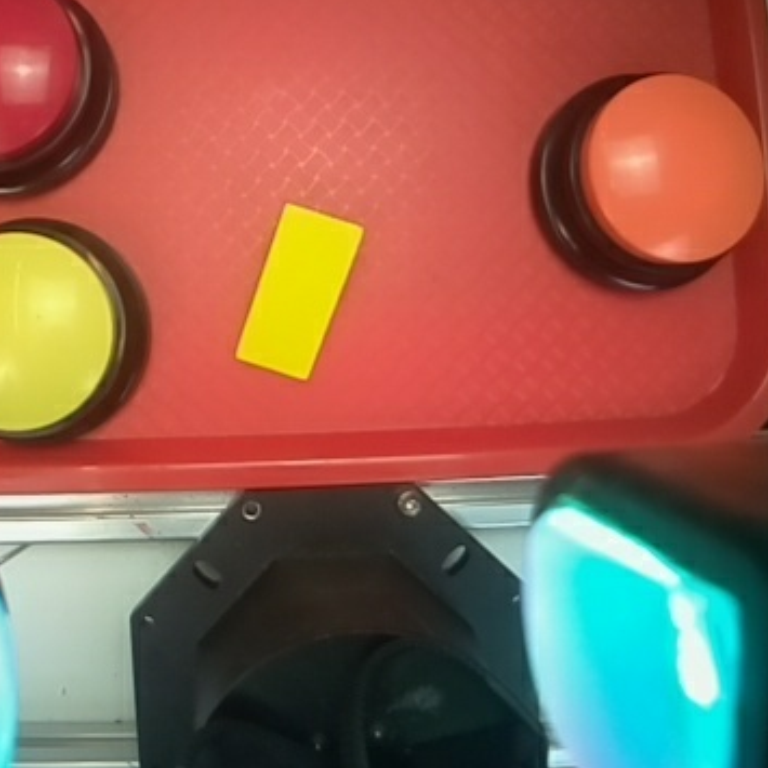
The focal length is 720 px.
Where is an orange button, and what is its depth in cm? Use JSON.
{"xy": [671, 150], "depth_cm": 26.0}
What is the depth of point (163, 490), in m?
0.273
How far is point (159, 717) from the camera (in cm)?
26.1
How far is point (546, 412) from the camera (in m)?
0.290
